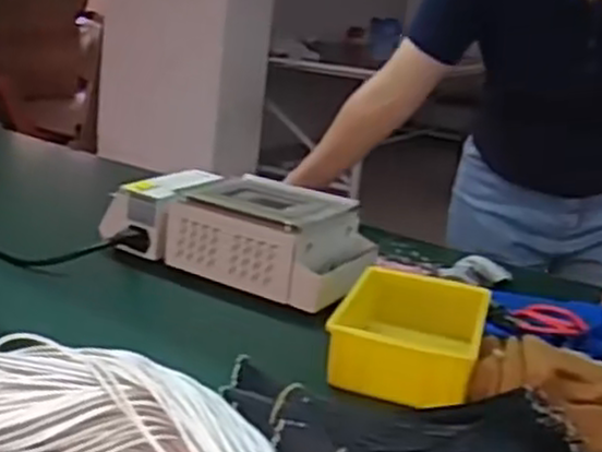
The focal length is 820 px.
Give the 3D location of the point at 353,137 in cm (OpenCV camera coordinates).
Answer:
(7.7, -13.1, 121.6)

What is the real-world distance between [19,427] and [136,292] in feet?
1.444

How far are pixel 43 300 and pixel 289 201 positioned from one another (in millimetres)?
332

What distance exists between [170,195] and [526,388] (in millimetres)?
480

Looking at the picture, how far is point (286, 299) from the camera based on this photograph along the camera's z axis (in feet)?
3.057

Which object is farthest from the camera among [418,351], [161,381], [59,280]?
[59,280]

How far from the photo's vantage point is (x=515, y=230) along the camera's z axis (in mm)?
1381

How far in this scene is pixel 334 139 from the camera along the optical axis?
1225 millimetres

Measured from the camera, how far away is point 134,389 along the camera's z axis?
0.589 metres

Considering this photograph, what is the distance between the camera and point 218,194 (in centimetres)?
99.1

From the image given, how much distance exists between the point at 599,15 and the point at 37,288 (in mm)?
808

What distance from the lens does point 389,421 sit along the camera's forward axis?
68.7 cm

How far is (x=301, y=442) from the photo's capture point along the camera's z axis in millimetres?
592

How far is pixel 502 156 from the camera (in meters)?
1.344

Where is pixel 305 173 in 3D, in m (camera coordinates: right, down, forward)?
(0.007, -0.081, 1.256)

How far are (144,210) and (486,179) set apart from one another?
2.015ft

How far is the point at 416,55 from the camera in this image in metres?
1.147

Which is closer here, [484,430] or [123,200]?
[484,430]

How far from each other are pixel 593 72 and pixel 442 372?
60.3 cm

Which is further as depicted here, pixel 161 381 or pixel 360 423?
pixel 360 423

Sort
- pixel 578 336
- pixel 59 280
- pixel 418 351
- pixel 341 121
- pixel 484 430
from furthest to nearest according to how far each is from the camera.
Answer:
1. pixel 341 121
2. pixel 59 280
3. pixel 578 336
4. pixel 418 351
5. pixel 484 430

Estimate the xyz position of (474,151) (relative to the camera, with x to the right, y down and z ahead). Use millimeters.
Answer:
(282, -123, 1376)
